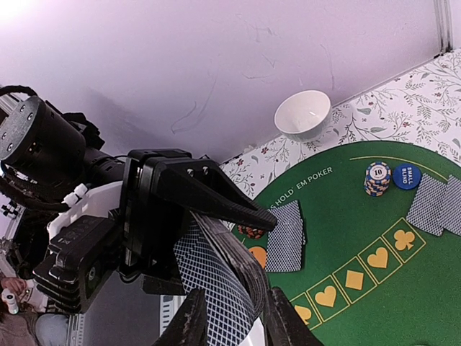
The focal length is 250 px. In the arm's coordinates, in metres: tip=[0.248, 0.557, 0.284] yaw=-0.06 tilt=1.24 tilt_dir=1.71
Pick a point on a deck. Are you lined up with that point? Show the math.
Deck: at (217, 282)
Spot straight below the gripper: (253, 303)
Offset right in the picture ≈ -0.021 m
Offset up in the picture ≈ 0.015 m
Picture right, in the arm's axes = (cos(yaw), sin(yaw)) = (cos(-0.06), sin(-0.06)) = (0.998, -0.060)
Picture up, in the arm's axes = (-sin(yaw), cos(yaw)) = (0.060, 0.998)
Move = offset right · picture right + offset up · picture up = -0.021 · (0.998, -0.060) + 0.015 · (0.060, 0.998) = (-0.020, 0.016) m
Target = tip + move = (0.248, 0.557) + (-0.020, 0.016) = (0.228, 0.573) m
Length of the move = √((-0.020)² + 0.016²) = 0.026 m
Lined up (within 0.02 m)? 0.026 ≥ 0.02, so no
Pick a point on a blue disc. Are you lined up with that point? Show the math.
Blue disc: at (407, 176)
Spot straight below the gripper: (253, 303)
Offset right in the picture ≈ 0.164 m
Offset up in the picture ≈ 0.180 m
Picture right, in the arm's axes = (cos(yaw), sin(yaw)) = (cos(-0.06), sin(-0.06)) = (0.998, -0.060)
Picture up, in the arm's axes = (-sin(yaw), cos(yaw)) = (0.060, 0.998)
Move = offset right · picture right + offset up · picture up = 0.164 · (0.998, -0.060) + 0.180 · (0.060, 0.998) = (0.174, 0.170) m
Target = tip + move = (0.248, 0.557) + (0.174, 0.170) = (0.422, 0.727) m
Length of the move = √(0.174² + 0.170²) = 0.243 m
Lined up (within 0.02 m)? 0.243 ≥ 0.02, so no
